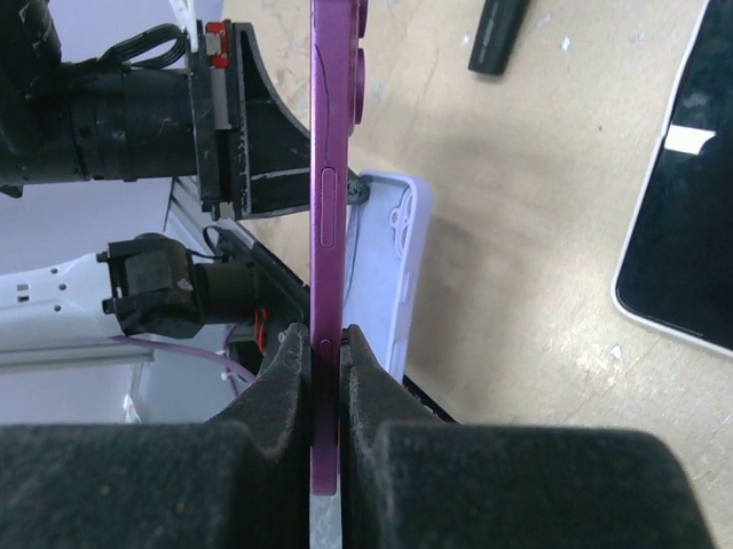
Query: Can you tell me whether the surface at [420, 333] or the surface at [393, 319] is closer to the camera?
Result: I'd say the surface at [393, 319].
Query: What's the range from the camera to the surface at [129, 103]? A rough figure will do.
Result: The surface at [129, 103] sits about 234 mm away.
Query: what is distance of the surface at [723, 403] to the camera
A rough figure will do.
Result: The surface at [723, 403] sits about 222 mm away.
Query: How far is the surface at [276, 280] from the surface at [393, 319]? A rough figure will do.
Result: 245 mm or so.
